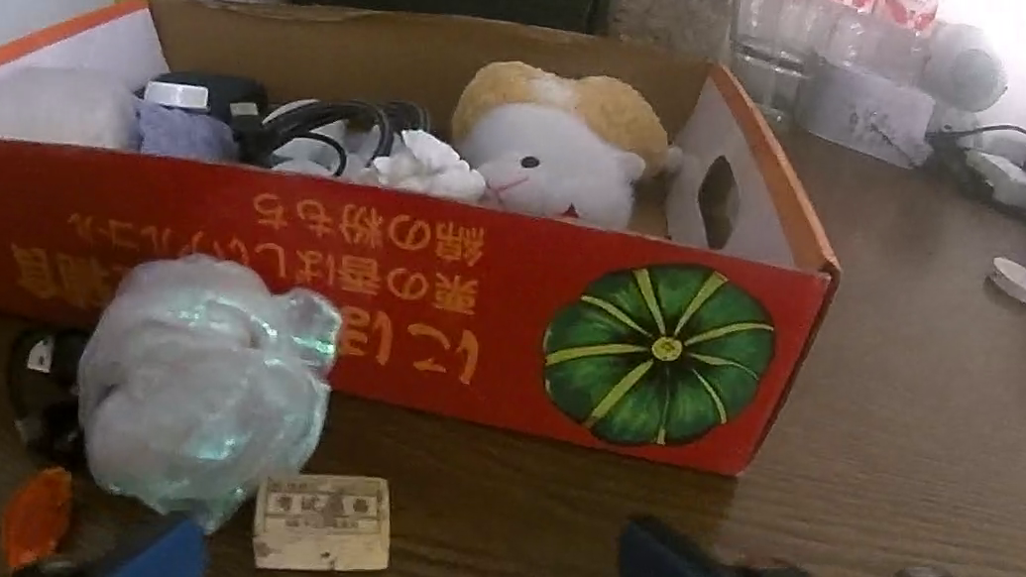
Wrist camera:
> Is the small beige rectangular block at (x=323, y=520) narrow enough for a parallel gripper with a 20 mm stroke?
no
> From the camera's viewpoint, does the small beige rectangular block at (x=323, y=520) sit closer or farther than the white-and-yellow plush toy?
closer
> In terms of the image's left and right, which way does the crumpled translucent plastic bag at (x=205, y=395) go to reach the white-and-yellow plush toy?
right
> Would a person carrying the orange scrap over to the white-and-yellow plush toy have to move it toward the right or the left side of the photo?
right
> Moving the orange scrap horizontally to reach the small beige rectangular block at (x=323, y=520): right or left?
right
